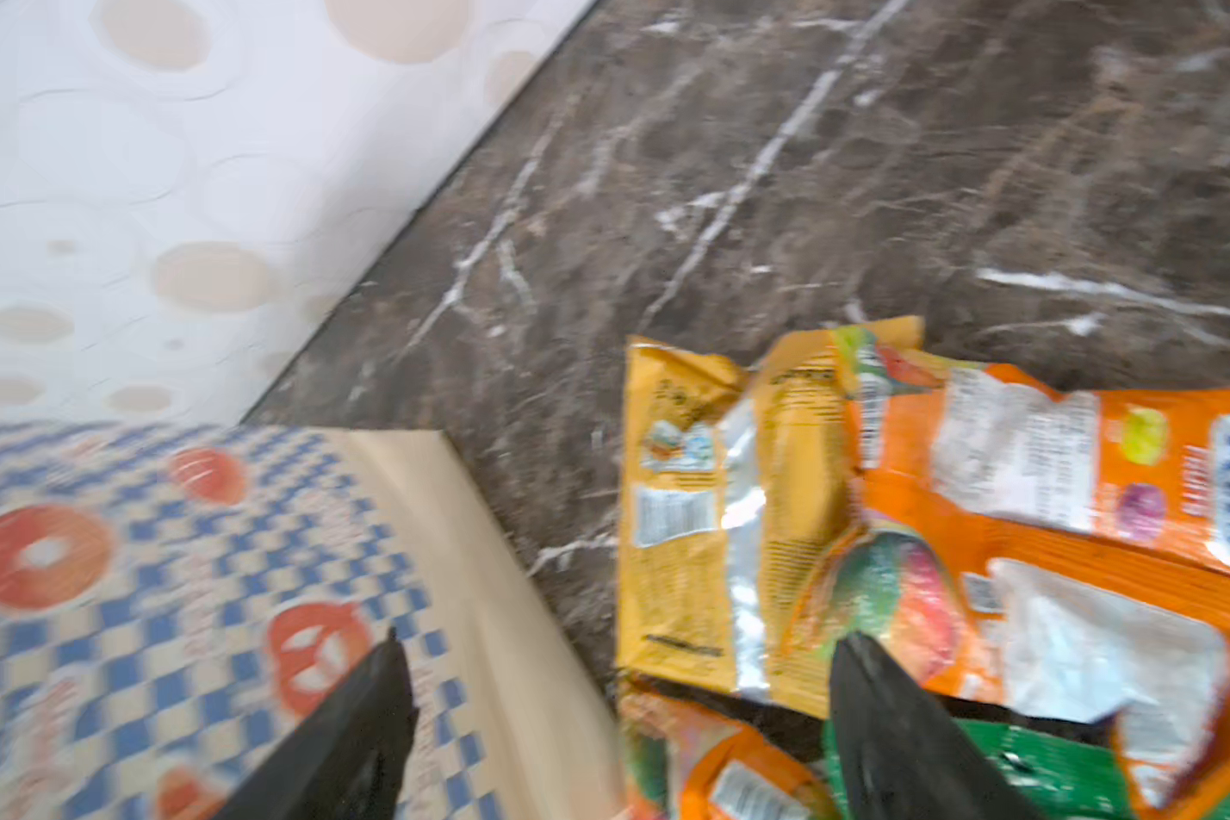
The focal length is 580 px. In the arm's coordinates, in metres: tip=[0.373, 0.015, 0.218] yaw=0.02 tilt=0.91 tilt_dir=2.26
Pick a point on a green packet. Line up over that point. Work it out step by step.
Green packet: pixel (1065, 776)
Spot straight below the gripper: (878, 563)
Gap right in the picture ≈ 0.046 m
Gap up in the picture ≈ -0.063 m
Picture right, in the arm's axes = (cos(yaw), sin(yaw)) = (cos(0.02), sin(0.02)) = (1.000, 0.020)
Picture up, in the arm's axes = (-sin(yaw), cos(yaw)) = (-0.020, 1.000)
Move = gap right × picture right + gap up × picture up = 0.046 × (1.000, 0.020) + (-0.063) × (-0.020, 1.000) = (0.047, -0.062) m
Target = tip + move = (0.373, 0.015) + (0.047, -0.062) = (0.420, -0.047) m
Length of the move = √(0.047² + (-0.062)²) = 0.078 m
Already lined up (within 0.02 m)? 0.078 ≥ 0.02, so no
